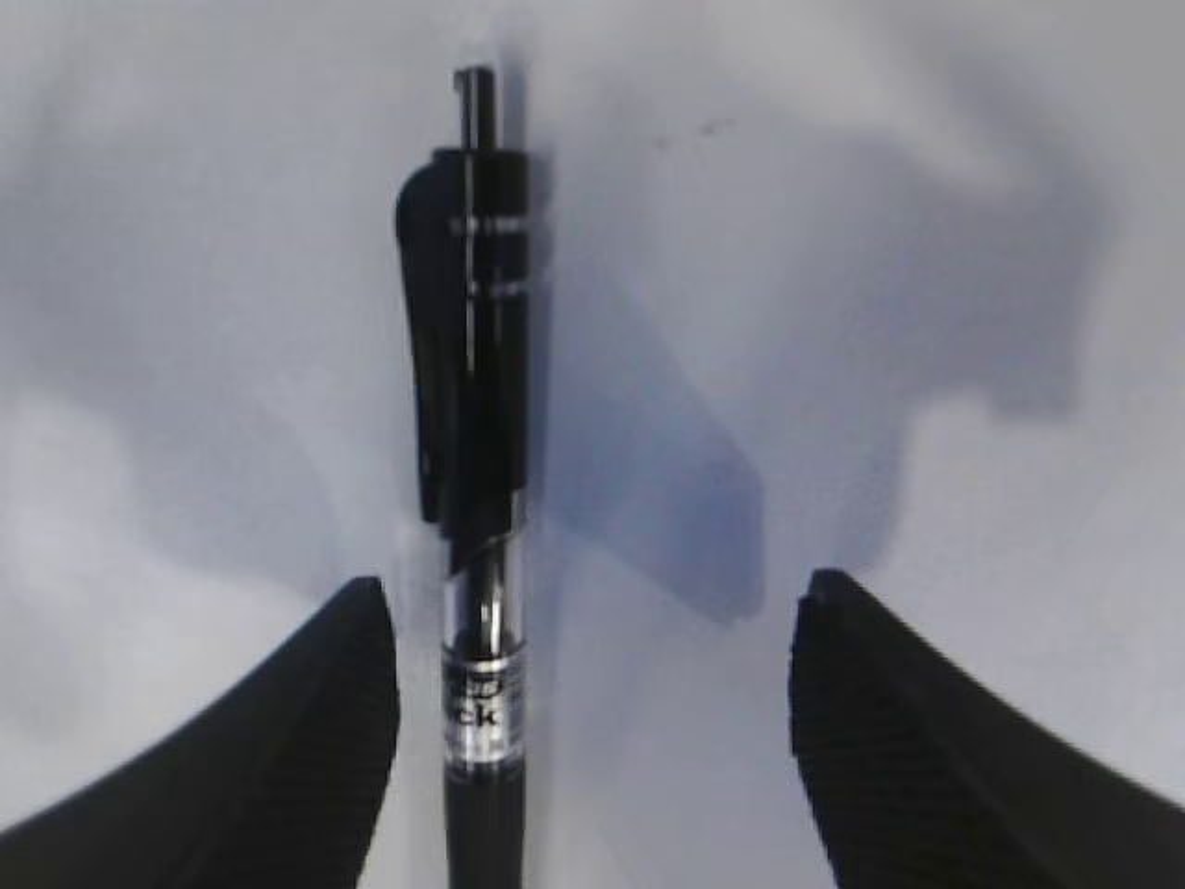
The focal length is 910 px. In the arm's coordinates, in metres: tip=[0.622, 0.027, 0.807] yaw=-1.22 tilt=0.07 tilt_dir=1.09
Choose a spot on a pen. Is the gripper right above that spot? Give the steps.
Pen: pixel (478, 482)
Where the gripper would land: (589, 567)
Error right in the picture ≈ -0.014 m
Error up in the picture ≈ 0.017 m
Picture right, in the arm's axes = (cos(yaw), sin(yaw)) = (cos(-1.22), sin(-1.22)) = (0.344, -0.939)
Picture up, in the arm's axes = (-sin(yaw), cos(yaw)) = (0.939, 0.344)
Move = error right × picture right + error up × picture up = -0.014 × (0.344, -0.939) + 0.017 × (0.939, 0.344) = (0.011, 0.019) m
Target = tip + move = (0.622, 0.027) + (0.011, 0.019) = (0.633, 0.046) m
Distance to move = √(0.011² + 0.019²) = 0.022 m
Lined up (within 0.02 m)? 0.022 ≥ 0.02, so no
